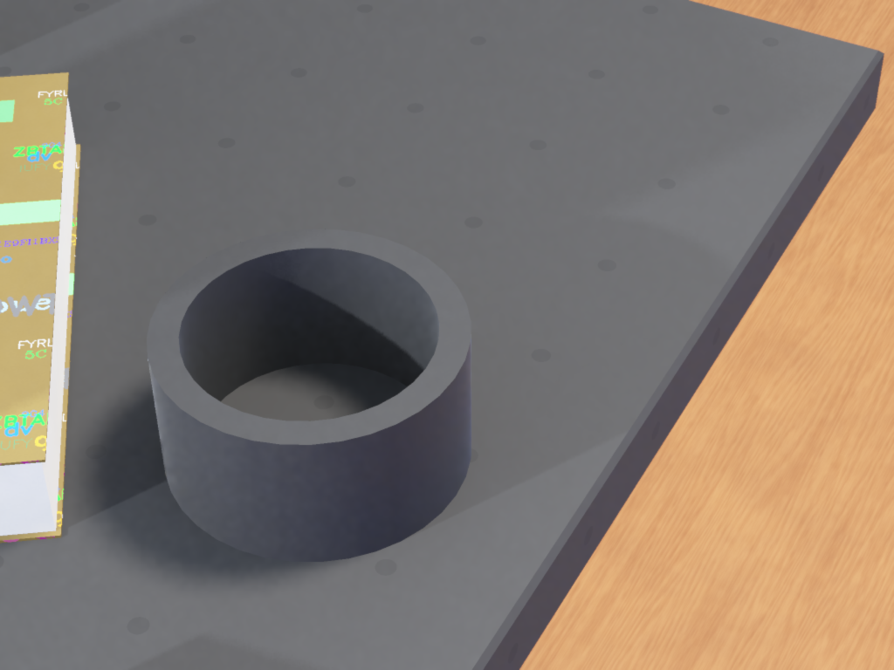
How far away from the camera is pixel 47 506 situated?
1.883 ft

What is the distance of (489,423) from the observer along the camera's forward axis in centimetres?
61.4

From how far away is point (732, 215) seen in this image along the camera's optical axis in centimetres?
69.1

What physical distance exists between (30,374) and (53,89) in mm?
149

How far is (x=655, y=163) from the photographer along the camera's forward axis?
2.340ft

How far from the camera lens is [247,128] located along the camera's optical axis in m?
0.732

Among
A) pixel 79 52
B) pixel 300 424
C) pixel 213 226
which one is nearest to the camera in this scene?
pixel 300 424

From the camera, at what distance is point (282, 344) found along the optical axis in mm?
627

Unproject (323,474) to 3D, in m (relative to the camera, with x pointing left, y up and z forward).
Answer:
(0.034, -0.039, 0.548)

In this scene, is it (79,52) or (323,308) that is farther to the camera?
(79,52)

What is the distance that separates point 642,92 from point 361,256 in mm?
188

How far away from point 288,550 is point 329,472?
3.4 cm

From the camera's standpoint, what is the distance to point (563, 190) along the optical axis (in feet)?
2.303

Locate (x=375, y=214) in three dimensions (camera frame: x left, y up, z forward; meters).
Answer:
(0.025, 0.042, 0.693)

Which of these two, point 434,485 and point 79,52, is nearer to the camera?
point 434,485

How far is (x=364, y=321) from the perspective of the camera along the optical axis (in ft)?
2.034

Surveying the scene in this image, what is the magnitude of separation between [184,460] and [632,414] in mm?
143

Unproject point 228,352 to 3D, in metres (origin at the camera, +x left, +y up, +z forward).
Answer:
(0.068, -0.006, 0.615)

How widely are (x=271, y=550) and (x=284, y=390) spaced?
7.1 centimetres

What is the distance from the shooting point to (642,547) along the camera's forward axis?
160.2 cm

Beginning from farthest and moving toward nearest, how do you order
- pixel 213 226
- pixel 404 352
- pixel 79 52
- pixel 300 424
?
pixel 79 52, pixel 213 226, pixel 404 352, pixel 300 424

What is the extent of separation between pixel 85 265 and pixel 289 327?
92 millimetres

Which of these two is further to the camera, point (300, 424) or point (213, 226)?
point (213, 226)
